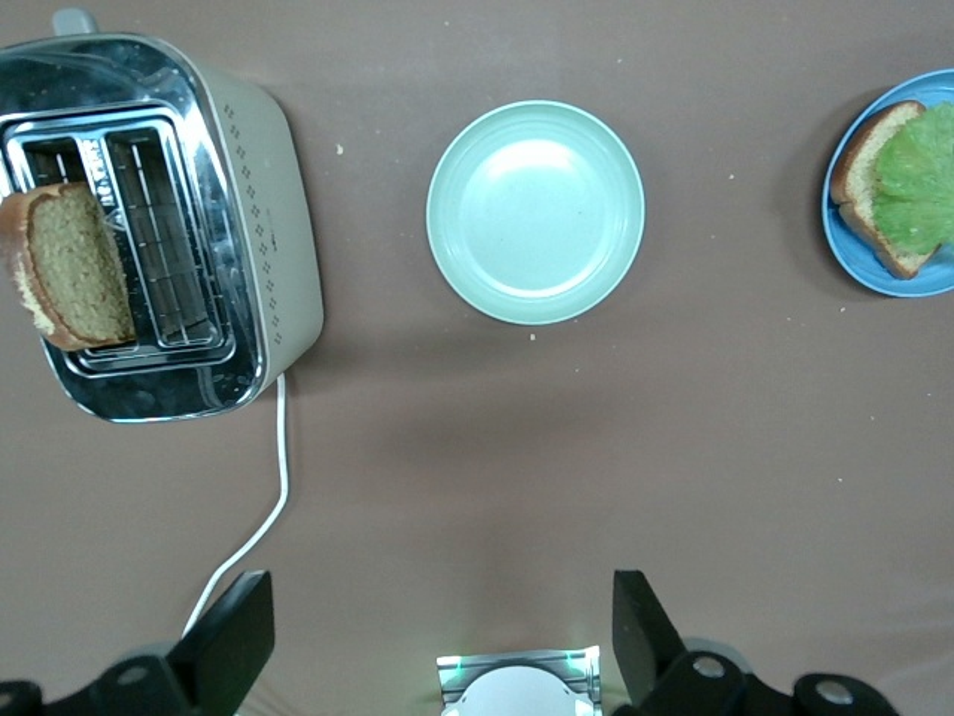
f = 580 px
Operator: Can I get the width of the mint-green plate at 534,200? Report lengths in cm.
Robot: 19.7 centimetres.
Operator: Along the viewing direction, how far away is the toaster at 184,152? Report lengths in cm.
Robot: 35.8 centimetres.
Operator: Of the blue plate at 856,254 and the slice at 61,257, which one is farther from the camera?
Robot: The blue plate.
